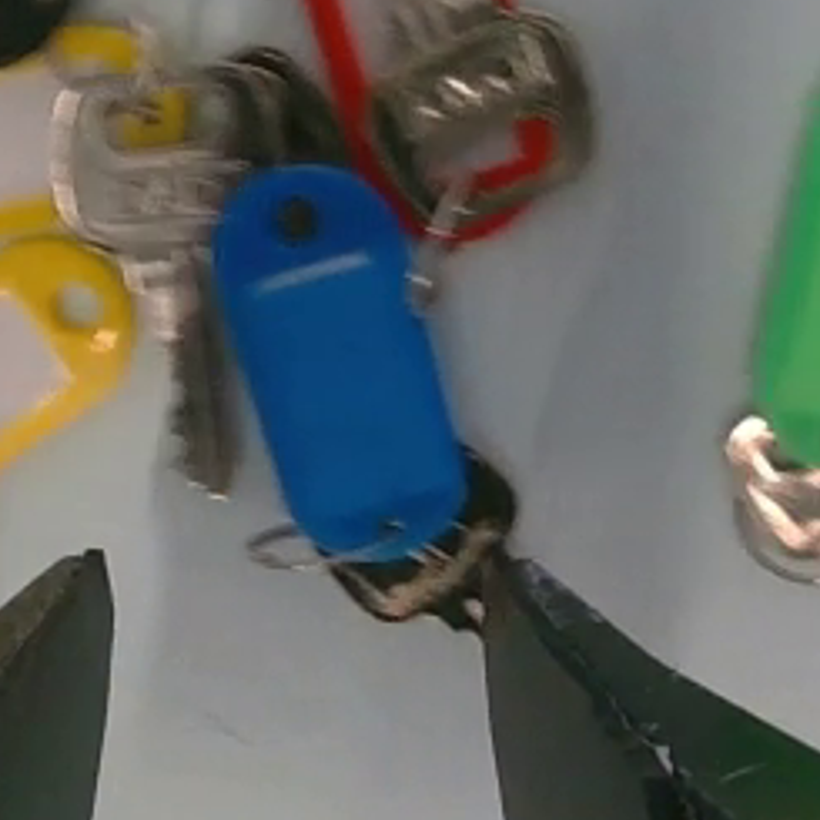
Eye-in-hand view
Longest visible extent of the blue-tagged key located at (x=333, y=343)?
48 mm
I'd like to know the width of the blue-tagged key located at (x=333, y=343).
22 mm
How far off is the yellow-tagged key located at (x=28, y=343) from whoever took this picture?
163 mm
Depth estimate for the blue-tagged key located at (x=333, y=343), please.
152 mm
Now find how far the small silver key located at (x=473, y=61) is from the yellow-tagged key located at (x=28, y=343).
64 mm
